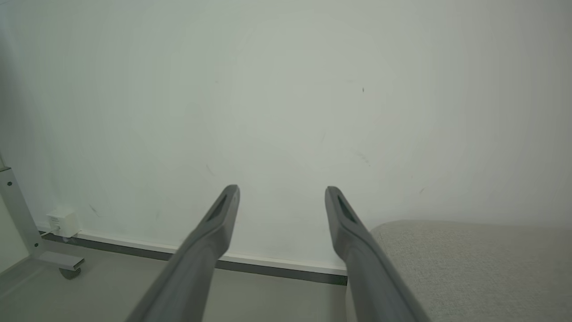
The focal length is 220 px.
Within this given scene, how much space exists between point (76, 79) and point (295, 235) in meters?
0.79

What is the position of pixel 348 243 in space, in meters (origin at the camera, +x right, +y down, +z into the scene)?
(0.024, 0.024, 0.079)

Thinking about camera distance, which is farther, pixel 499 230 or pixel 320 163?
pixel 320 163

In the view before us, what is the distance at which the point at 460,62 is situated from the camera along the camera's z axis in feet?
1.44

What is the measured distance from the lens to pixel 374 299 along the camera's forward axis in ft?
0.19

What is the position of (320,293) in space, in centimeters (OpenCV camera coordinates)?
(12.0, 36.1, 68.5)

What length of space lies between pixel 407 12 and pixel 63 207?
1234 millimetres

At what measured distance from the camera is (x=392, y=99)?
48.9 centimetres

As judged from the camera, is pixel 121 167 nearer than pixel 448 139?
No

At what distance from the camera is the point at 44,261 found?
68.2cm

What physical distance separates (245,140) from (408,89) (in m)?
0.41

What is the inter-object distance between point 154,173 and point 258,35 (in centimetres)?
49.6

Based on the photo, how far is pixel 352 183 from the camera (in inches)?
22.87

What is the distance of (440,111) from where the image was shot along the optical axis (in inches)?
18.89

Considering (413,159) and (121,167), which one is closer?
(413,159)

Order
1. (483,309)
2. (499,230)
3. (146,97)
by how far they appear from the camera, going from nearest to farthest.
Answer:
1. (483,309)
2. (499,230)
3. (146,97)

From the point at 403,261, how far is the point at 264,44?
52.4cm

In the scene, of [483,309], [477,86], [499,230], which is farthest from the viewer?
[477,86]

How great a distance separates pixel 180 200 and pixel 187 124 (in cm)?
24.5

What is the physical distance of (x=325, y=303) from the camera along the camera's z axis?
0.65 meters

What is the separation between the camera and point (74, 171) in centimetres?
72.3

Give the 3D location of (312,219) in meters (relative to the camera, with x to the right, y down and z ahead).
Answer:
(0.087, 0.118, 0.644)

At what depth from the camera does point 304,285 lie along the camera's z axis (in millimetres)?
709
